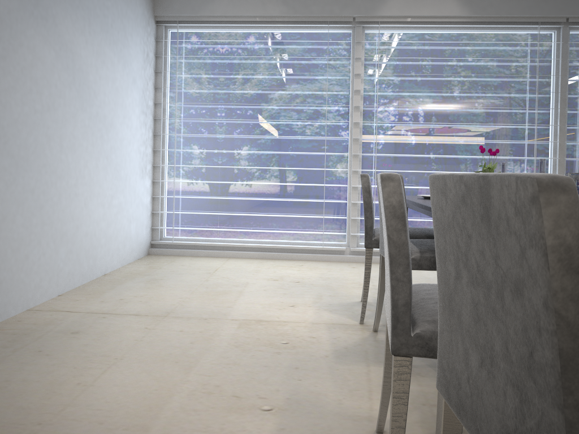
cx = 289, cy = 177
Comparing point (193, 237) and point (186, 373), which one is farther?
point (193, 237)

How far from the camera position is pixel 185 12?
439 centimetres

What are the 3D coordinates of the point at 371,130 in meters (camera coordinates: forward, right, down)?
(4.45, 0.73, -0.42)

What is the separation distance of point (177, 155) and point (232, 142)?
1.71 ft

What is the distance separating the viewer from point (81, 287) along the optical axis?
3153 mm

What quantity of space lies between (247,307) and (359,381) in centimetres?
108

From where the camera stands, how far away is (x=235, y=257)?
4368mm

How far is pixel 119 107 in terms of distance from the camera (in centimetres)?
373

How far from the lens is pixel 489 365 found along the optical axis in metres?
0.65

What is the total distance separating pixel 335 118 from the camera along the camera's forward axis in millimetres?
4470

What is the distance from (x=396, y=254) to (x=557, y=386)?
1.85 feet

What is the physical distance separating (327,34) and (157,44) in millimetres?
1533

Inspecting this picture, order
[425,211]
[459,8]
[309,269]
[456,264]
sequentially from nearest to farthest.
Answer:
1. [456,264]
2. [425,211]
3. [309,269]
4. [459,8]

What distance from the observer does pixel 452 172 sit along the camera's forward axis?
4.31m

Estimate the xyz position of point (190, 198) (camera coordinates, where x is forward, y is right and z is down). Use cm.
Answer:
(457, -91, 19)

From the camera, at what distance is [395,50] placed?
443 centimetres

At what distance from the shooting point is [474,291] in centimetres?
69

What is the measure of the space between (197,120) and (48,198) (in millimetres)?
1937

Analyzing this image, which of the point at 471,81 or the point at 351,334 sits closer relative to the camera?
the point at 351,334

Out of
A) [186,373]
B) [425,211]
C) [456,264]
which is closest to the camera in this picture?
[456,264]

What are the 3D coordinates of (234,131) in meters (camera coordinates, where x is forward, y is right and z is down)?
(4.54, -0.50, -0.42)

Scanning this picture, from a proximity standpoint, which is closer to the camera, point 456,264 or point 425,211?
point 456,264

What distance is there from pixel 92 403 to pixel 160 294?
1436 millimetres
